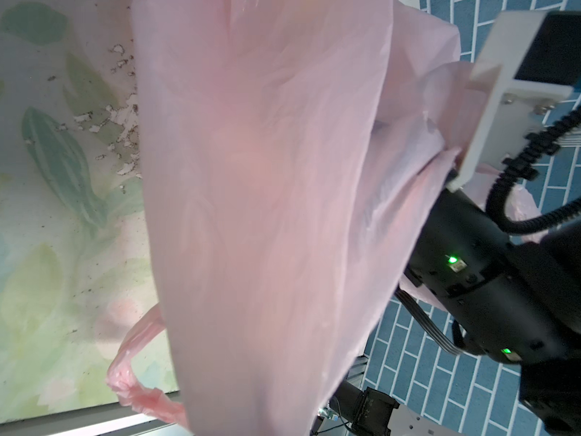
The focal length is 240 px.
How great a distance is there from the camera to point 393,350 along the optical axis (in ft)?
2.600

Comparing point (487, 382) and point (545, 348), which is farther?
point (487, 382)

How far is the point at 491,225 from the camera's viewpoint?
0.498ft

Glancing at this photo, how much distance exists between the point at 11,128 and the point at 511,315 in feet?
0.888

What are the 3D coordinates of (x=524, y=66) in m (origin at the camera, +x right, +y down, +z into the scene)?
(0.116, -0.070, 0.146)

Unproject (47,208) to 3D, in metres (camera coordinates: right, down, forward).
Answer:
(-0.137, -0.006, 0.123)

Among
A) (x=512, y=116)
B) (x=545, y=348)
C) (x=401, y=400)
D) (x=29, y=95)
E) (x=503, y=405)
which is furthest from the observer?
(x=401, y=400)

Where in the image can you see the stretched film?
[263,189]

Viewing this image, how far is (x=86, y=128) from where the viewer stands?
13.4 cm

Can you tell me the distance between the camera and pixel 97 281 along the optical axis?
14.7 centimetres

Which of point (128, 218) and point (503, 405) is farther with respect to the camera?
point (503, 405)

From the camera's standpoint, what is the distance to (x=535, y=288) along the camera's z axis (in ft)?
0.450

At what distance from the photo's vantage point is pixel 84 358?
5.70 inches

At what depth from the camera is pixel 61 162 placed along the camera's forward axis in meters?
0.126

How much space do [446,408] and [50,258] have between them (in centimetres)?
91.6

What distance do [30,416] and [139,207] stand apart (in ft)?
0.454

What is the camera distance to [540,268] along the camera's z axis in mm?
138

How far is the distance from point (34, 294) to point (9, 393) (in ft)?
0.186
